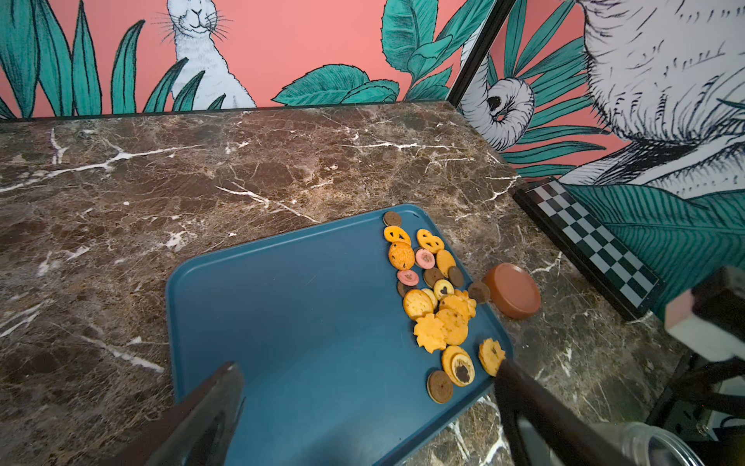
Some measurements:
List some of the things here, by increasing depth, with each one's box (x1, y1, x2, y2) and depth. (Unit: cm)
brown round cookie: [427, 370, 453, 404]; 30.1 cm
blue tray: [166, 204, 513, 466]; 31.1 cm
yellow cookie: [414, 313, 447, 354]; 32.8 cm
yellow cookie: [436, 308, 468, 345]; 33.5 cm
yellow cookie: [479, 339, 506, 377]; 33.5 cm
yellow cookie: [403, 289, 434, 321]; 34.8 cm
pink round cookie: [397, 270, 419, 286]; 37.1 cm
yellow cookie: [433, 279, 454, 301]; 37.3 cm
yellow cookie: [388, 242, 415, 270]; 38.2 cm
brown round cookie: [423, 268, 444, 288]; 38.3 cm
brown round cookie: [468, 281, 491, 304]; 38.9 cm
pink round cookie: [415, 248, 436, 270]; 39.1 cm
brown round cookie: [448, 266, 464, 288]; 40.1 cm
brown round lid: [483, 263, 541, 320]; 40.4 cm
yellow cookie: [436, 249, 456, 278]; 40.9 cm
yellow cookie: [384, 226, 411, 247]; 41.3 cm
yellow cookie: [417, 229, 445, 254]; 42.4 cm
brown round cookie: [383, 211, 402, 226]; 43.0 cm
black white checkered board: [527, 180, 660, 308]; 48.6 cm

